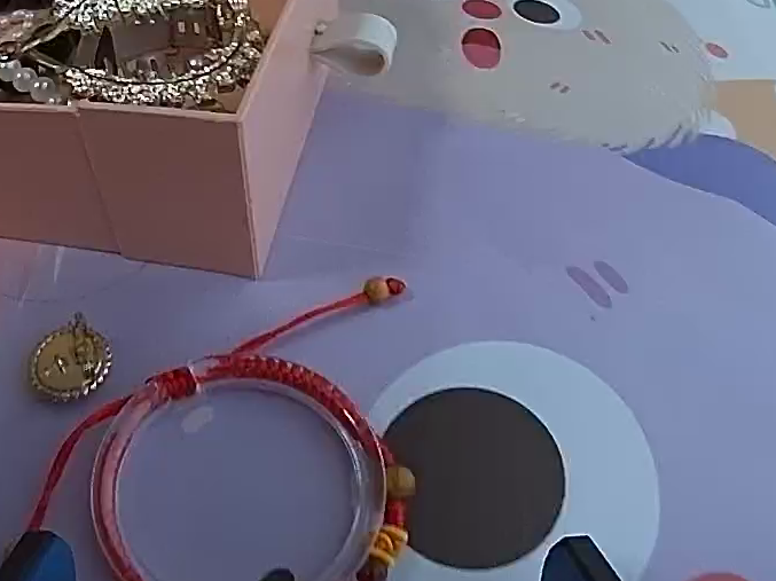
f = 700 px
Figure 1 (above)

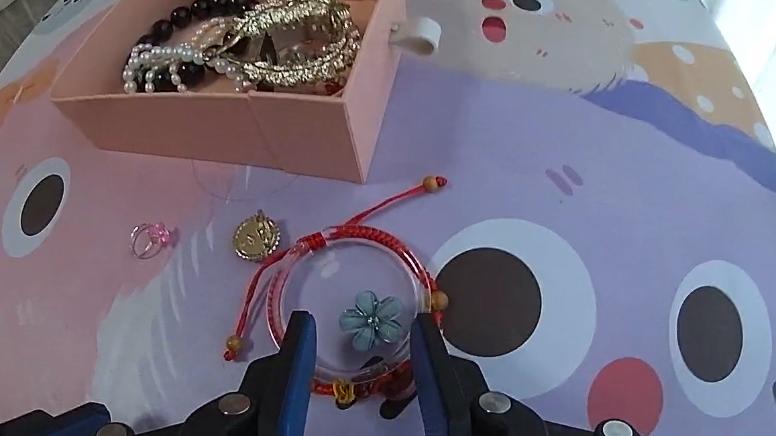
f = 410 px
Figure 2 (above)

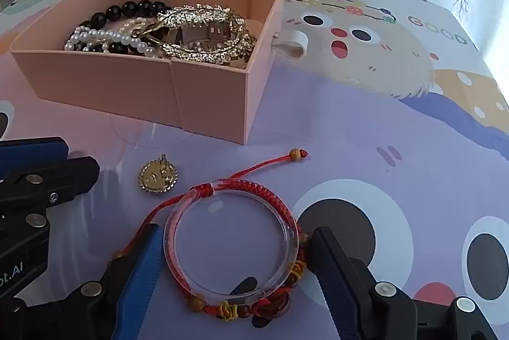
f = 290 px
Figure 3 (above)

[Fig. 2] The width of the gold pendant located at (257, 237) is 21 mm.
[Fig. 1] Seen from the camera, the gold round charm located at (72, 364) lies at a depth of 151 mm.
